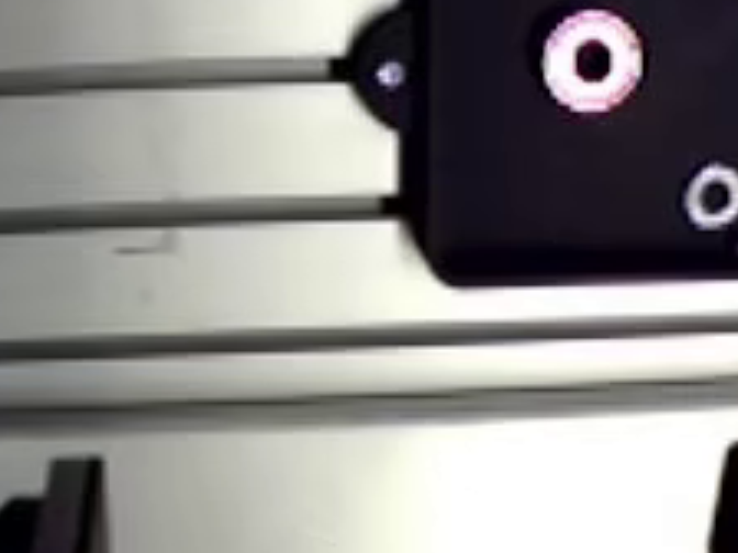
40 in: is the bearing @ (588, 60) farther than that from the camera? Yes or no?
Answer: no
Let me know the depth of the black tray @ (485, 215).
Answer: Looks like 17.8 in.
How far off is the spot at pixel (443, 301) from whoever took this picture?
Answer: Looks like 18.3 in.
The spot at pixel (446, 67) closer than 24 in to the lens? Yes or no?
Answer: yes
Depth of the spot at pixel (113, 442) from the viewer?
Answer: It's roughly 18.0 in from the lens.
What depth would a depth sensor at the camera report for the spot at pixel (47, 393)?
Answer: Somewhere near 18.0 in.
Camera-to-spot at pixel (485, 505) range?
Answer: Roughly 19.3 in from the viewpoint.
